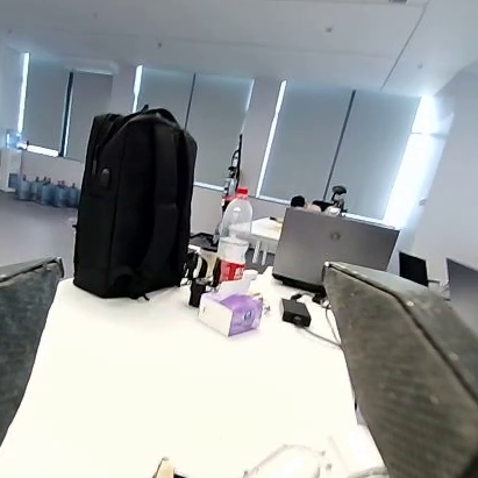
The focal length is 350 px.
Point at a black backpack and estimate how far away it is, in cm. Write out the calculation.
Location: (133, 228)
Edge pixels: (127, 295), (142, 111)
Apparent size = √((142 − 127)² + (295 − 111)²) = 185 px
Physical size ≈ 42.0 cm
Distance = focal length × physical size / apparent size = 350 × 42.0 / 185 = 79.5 cm
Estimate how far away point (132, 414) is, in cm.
47.1
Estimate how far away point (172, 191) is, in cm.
80.3
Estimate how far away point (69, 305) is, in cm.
75.1
